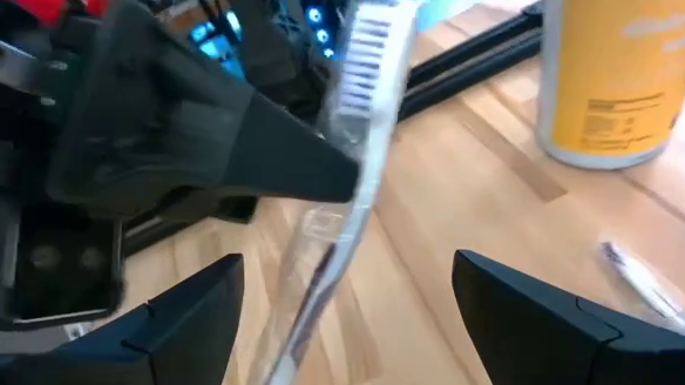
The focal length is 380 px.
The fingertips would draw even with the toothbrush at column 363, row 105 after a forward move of 1.1 cm.
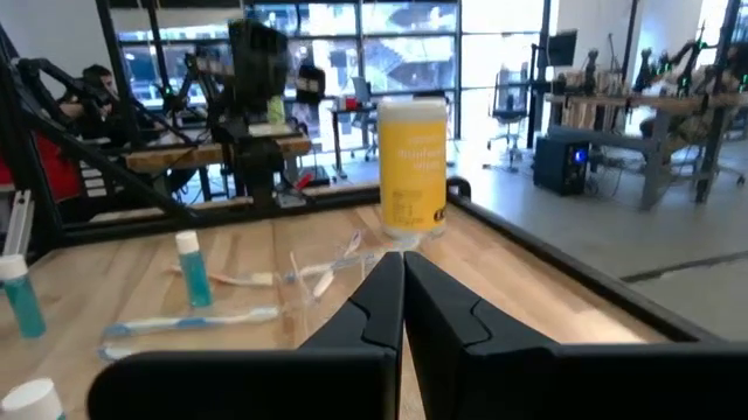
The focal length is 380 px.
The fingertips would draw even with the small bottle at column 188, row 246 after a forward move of 28.6 cm.
